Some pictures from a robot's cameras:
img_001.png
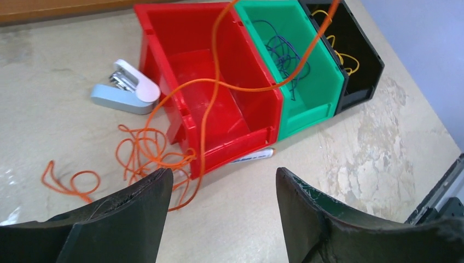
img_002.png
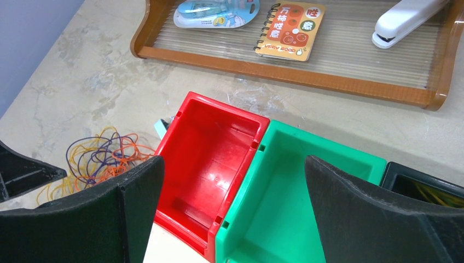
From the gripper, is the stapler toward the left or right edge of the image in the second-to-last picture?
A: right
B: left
B
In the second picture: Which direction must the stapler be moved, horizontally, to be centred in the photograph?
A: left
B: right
A
